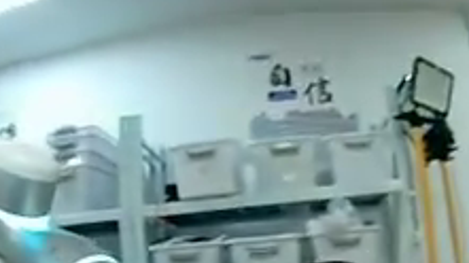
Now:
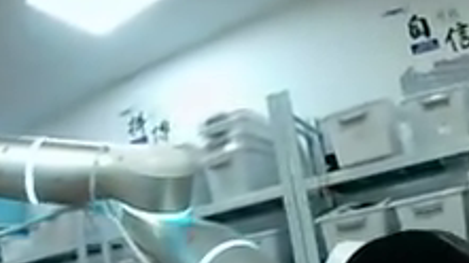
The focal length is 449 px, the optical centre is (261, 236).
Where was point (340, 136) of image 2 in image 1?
[185, 168]
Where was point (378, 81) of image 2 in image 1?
[227, 121]
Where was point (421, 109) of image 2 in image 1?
[269, 154]
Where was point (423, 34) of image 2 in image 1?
[283, 84]
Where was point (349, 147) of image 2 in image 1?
[192, 180]
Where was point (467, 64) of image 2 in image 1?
[321, 119]
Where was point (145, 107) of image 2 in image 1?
out of view
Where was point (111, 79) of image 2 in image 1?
out of view
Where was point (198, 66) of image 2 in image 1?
[58, 75]
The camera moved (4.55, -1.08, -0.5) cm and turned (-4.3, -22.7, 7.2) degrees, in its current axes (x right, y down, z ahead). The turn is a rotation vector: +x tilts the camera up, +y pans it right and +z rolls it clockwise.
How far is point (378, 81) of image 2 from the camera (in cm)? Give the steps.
In image 1: (227, 121)
Lens distortion: too large to triangulate
Estimated depth: about 225.7 cm
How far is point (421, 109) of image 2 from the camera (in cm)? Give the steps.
In image 1: (269, 154)
Lens distortion: too large to triangulate
Estimated depth: about 171.5 cm
